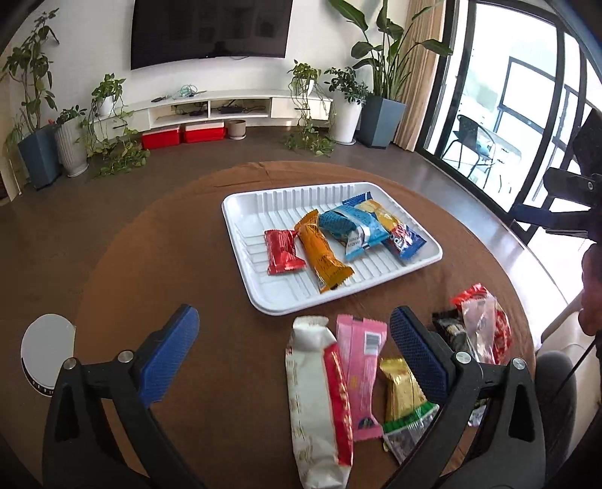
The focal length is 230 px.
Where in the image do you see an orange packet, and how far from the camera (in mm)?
(324, 256), 245 mm

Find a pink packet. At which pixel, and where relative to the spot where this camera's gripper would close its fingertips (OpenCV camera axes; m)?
[361, 360], offset (0.050, 0.054, 0.022)

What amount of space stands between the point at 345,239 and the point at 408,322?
204 millimetres

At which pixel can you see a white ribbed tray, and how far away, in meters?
(241, 202), 0.298 meters

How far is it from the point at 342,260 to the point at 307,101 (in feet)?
5.671

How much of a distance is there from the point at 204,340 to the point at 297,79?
186.9 centimetres

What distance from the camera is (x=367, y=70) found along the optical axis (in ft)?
5.648

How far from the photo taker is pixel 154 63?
113.1cm

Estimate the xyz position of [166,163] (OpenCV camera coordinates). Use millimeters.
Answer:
(-857, -522, 1340)

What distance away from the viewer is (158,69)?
3.930ft

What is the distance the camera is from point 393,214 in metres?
0.328

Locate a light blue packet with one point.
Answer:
[353, 229]

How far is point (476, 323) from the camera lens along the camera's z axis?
0.178 metres

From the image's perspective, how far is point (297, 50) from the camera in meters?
1.487

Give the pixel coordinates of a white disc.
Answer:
(46,349)

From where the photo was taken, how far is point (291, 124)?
195.9cm

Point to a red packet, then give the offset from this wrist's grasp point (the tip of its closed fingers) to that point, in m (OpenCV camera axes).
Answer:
(282, 251), offset (-0.013, -0.023, 0.125)

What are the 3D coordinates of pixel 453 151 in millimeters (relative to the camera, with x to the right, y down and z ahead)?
(1765, -995, 2007)

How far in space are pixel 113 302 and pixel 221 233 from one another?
15.4 cm

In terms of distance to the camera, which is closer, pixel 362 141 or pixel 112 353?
pixel 112 353

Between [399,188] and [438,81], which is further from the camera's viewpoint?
[438,81]

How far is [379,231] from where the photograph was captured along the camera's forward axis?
0.929ft

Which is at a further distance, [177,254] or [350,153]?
[350,153]
